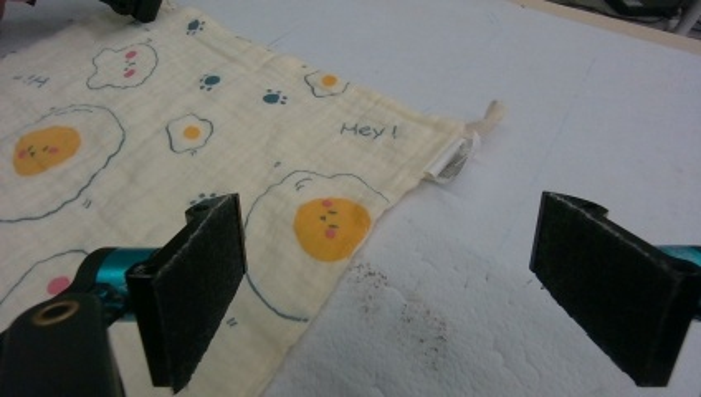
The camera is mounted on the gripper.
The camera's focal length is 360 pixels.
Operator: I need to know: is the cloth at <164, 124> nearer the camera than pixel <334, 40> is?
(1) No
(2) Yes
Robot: (2)
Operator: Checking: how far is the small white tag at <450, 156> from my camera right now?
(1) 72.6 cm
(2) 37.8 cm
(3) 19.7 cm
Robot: (3)
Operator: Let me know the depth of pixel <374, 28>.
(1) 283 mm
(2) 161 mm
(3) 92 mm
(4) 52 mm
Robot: (1)
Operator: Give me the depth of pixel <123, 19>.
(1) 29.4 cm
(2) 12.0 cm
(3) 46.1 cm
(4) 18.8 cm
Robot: (1)
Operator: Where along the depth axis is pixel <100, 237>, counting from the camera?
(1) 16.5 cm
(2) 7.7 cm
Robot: (1)
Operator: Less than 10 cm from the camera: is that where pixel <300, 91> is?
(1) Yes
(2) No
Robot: (2)
